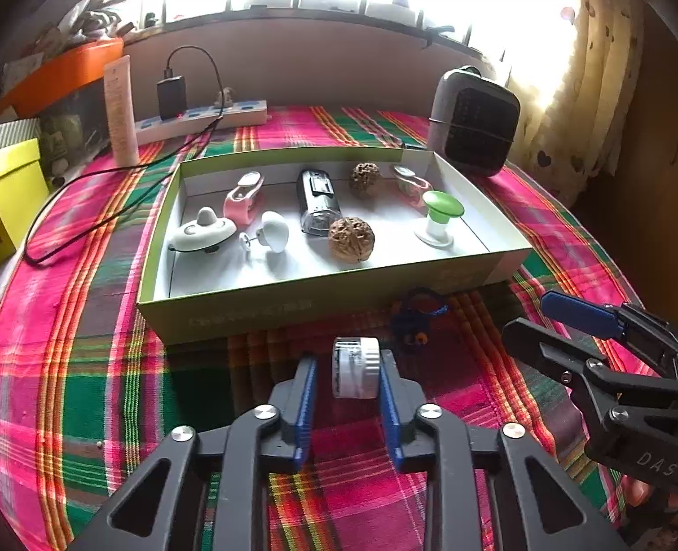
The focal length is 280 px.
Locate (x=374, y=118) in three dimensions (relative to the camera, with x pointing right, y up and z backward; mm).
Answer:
(63, 289, -448)

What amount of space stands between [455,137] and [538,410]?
0.290 m

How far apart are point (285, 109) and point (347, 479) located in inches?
20.57

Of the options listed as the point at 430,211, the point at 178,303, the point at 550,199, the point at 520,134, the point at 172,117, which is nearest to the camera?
the point at 178,303

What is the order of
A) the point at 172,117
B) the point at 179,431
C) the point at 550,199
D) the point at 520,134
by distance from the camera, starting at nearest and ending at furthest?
the point at 179,431 → the point at 172,117 → the point at 550,199 → the point at 520,134

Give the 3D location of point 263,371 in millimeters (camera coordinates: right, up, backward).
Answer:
(-36, -45, -123)

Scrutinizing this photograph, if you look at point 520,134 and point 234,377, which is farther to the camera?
point 520,134

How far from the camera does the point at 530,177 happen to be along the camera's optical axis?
0.398m

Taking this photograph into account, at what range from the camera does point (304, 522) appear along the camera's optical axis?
3.05 inches

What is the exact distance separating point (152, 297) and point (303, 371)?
82 millimetres

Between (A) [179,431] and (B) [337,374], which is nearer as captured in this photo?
(A) [179,431]

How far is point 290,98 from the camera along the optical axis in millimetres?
488

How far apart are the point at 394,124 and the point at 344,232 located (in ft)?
1.244

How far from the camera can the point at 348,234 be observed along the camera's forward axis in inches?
6.36

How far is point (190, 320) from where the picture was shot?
0.112 meters

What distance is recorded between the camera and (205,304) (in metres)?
0.108

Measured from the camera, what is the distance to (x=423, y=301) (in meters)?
0.160

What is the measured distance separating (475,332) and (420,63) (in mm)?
626

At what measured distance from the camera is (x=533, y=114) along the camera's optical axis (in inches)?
20.98

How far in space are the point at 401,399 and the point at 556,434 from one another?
4.88 inches

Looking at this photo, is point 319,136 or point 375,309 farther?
point 319,136

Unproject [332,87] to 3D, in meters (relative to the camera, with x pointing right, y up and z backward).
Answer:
(-0.016, 0.401, -0.491)

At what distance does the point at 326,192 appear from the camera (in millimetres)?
188
